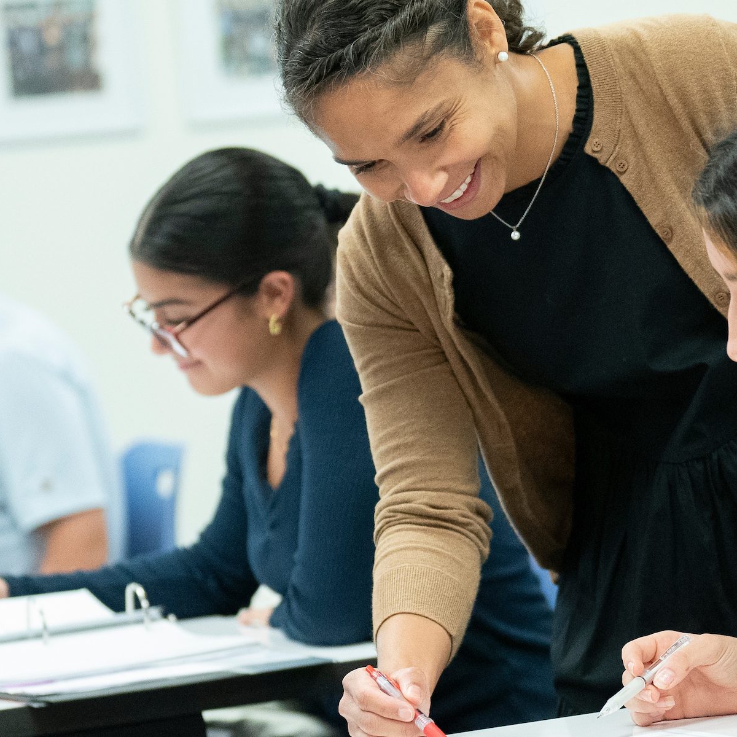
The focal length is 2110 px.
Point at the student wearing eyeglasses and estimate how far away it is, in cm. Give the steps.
Location: (291, 441)
Edges: (167, 185), (454, 728)
Size in the image = sqrt((454 - 167)^2 + (728 - 185)^2) = 614 px
Actual size ≈ 63.0 cm
Depth = focal length * actual size / size in the image = 2110 * 63.0 / 614 = 216.5 cm
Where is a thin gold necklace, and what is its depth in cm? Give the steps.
Location: (550, 155)
Edges: (516, 239), (548, 68)
Size in the image = sqrt((548 - 516)^2 + (239 - 68)^2) = 174 px
Actual size ≈ 14.4 cm
Depth = focal length * actual size / size in the image = 2110 * 14.4 / 174 = 174.6 cm
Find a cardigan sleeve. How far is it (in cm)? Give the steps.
Location: (413, 440)
Edges: (369, 201), (453, 647)
Size in the image = sqrt((453 - 369)^2 + (647 - 201)^2) = 454 px
Actual size ≈ 39.4 cm
Depth = focal length * actual size / size in the image = 2110 * 39.4 / 454 = 183.1 cm
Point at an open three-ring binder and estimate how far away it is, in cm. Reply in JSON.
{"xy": [48, 646], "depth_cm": 206.2}
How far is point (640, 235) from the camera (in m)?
1.762
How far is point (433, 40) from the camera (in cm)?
162.7
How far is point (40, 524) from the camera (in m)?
2.896
